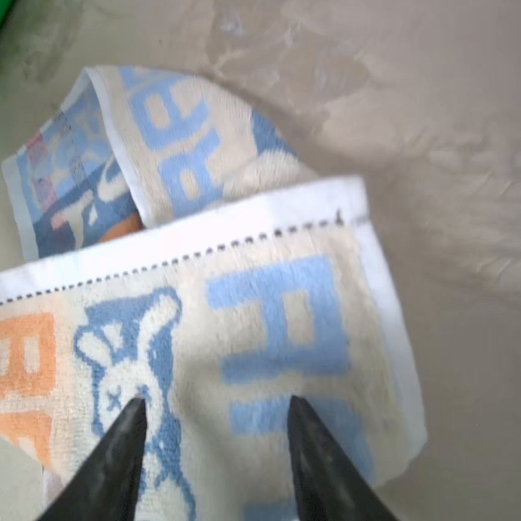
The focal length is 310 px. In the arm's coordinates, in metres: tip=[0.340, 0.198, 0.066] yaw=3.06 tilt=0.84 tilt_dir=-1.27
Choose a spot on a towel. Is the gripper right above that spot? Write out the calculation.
Towel: at (236, 308)
Where the gripper would land: (231, 410)
Offset right in the picture ≈ 0.003 m
Offset up in the picture ≈ 0.033 m
Picture right, in the arm's axes = (cos(yaw), sin(yaw)) = (cos(3.06), sin(3.06)) = (-0.997, 0.082)
Picture up, in the arm's axes = (-sin(yaw), cos(yaw)) = (-0.082, -0.997)
Move = offset right · picture right + offset up · picture up = 0.003 · (-0.997, 0.082) + 0.033 · (-0.082, -0.997) = (-0.006, -0.033) m
New position = tip + move = (0.340, 0.198) + (-0.006, -0.033) = (0.334, 0.165) m
Distance to move = √((-0.006)² + (-0.033)²) = 0.034 m
Lined up (within 0.02 m)? 0.034 ≥ 0.02, so no
